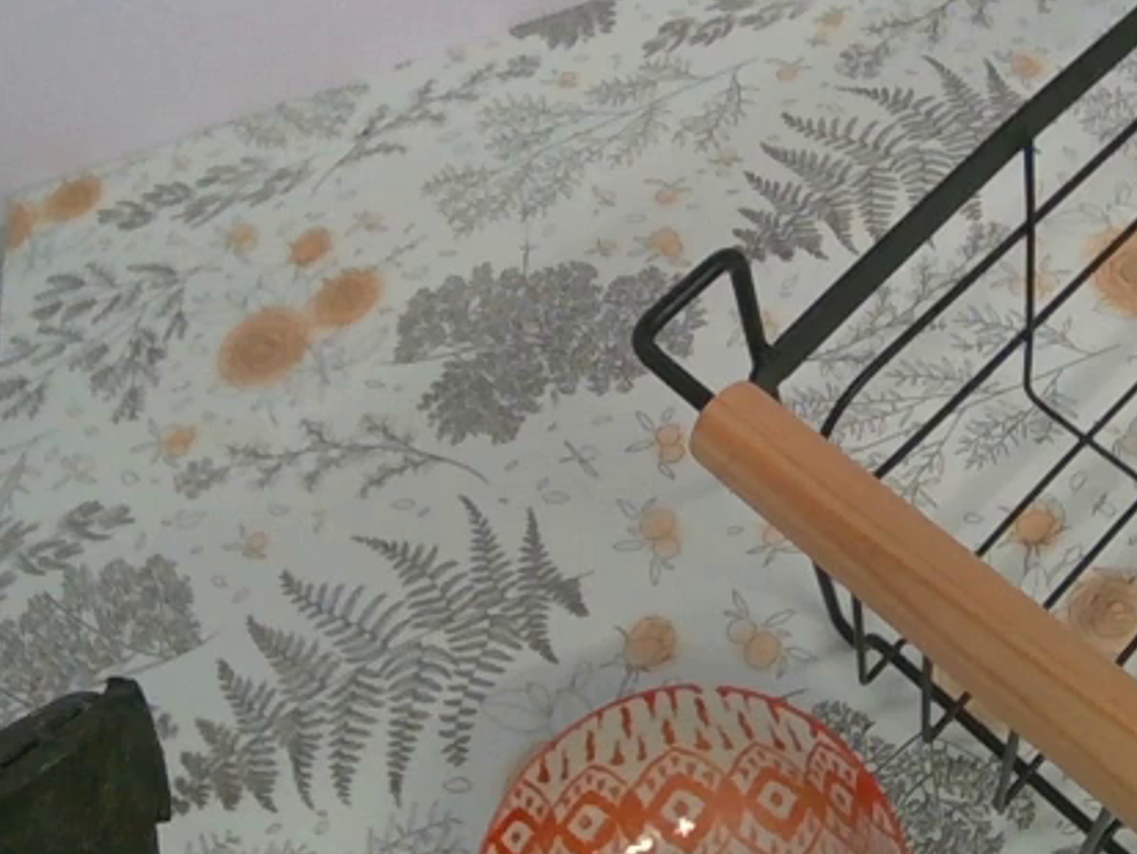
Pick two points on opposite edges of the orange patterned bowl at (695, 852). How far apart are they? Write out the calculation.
Real span ≈ 11.1 cm
Edge pixels: (488, 834), (901, 834)
Span in the image = 901 - 488 = 413 px
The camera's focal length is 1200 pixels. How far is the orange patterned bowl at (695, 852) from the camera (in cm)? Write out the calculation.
Distance from the camera = focal length × real span / span in the image = 1200 × 11.1 / 413 = 32.3 cm
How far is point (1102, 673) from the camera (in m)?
0.180
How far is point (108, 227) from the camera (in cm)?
56.7
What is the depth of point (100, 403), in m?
0.504
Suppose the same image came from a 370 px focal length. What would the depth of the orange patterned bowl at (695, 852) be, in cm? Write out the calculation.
Distance from the camera = focal length × real span / span in the image = 370 × 11.1 / 413 = 9.9 cm
